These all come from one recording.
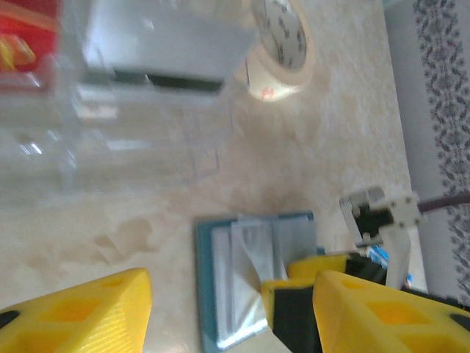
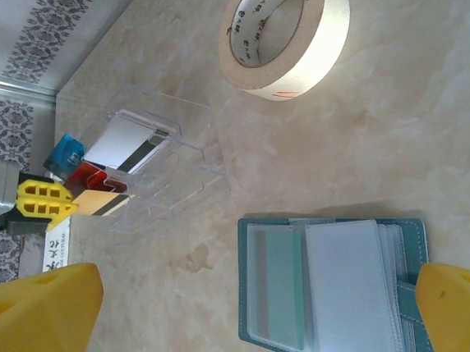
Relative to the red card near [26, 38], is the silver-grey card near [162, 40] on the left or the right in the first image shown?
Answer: right
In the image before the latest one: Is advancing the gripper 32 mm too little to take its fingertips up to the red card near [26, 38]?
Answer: Yes.
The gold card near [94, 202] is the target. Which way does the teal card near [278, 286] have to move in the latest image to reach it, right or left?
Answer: left
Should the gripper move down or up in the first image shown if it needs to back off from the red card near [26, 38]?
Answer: down
